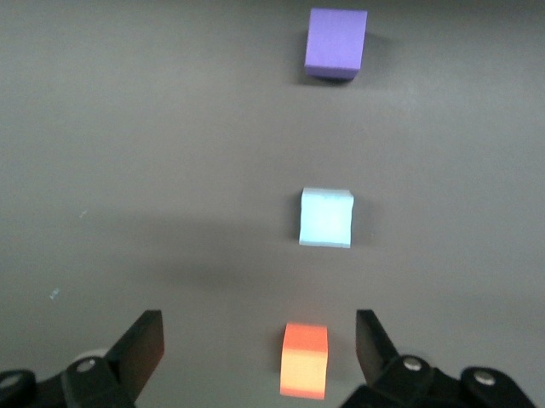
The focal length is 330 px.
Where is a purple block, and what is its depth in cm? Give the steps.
Location: (335, 30)
Edge pixels: (307, 40), (363, 46)
Apparent span = √((363 − 307)² + (46 − 40)²) = 56 px
Real span ≈ 6.1 cm
Distance from the camera = focal length × real span / apparent span = 330 × 6.1 / 56 = 35.9 cm
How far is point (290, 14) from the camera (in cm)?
41.4
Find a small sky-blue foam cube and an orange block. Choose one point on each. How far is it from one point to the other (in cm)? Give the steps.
Small sky-blue foam cube: at (326, 208), depth ≈ 39.4 cm
Orange block: at (305, 342), depth ≈ 45.0 cm
Offset in the image plane ≈ 18.5 cm
Depth offset = 45.0 − 39.4 = 5.6 cm
Total distance = √(offset in the image plane² + depth offset²) = √(18.5² + 5.6²) = 19.3 cm
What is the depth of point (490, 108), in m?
0.405
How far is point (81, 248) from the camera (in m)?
0.514
